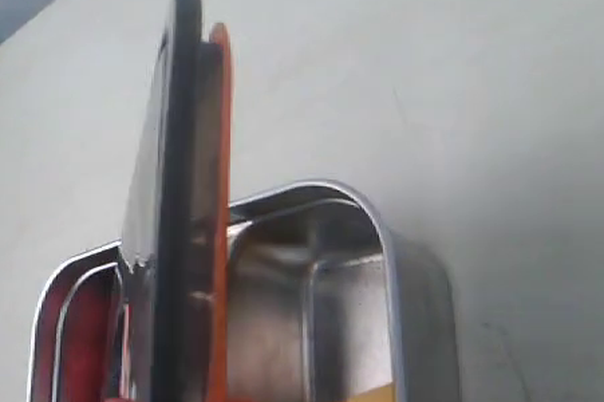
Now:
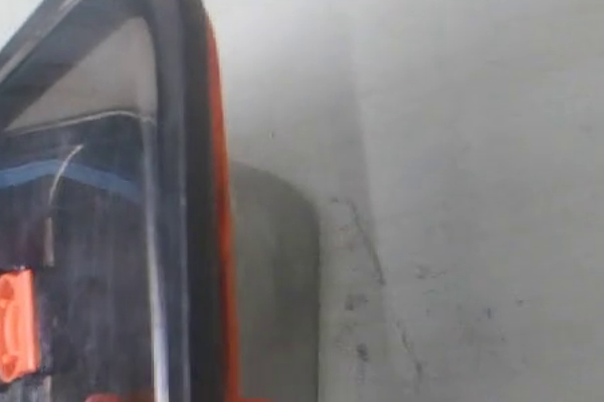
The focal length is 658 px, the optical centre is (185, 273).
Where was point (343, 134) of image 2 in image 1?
[496, 274]
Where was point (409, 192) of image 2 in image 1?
[555, 328]
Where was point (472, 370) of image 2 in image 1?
out of view
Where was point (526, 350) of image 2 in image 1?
out of view
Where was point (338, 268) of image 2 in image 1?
[484, 383]
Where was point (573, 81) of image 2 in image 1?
out of view
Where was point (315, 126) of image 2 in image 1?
[470, 264]
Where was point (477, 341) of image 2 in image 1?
out of view
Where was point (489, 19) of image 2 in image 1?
out of view
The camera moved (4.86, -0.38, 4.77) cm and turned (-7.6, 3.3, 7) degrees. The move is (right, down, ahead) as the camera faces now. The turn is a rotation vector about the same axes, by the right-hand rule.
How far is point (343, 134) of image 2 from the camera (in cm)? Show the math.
In image 1: (496, 274)
Lens distortion: small
Without the rotation = (496, 274) rotated by (7.6, -3.3, -7) degrees = (447, 152)
Shift in x = 447 - 343 = 104 px
Pixels from centre = 447 - 185 = 262 px
Depth = (focal length × move right - pixels from centre × move ahead) / shift = (658 × 4.86 - 262 × 4.77) / 104 = (3197.88 - 1249.74) / 104 = 1948.14 / 104 = 18.7 cm
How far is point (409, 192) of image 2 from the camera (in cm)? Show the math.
In image 1: (555, 328)
Lens distortion: small
Without the rotation = (555, 328) rotated by (7.6, -3.3, -7) degrees = (506, 198)
Shift in x = 506 - 409 = 97 px
Pixels from centre = 506 - 185 = 321 px
Depth = (focal length × move right - pixels from centre × move ahead) / shift = (658 × 4.86 - 321 × 4.77) / 97 = (3197.88 - 1531.17) / 97 = 1666.71 / 97 = 17.2 cm
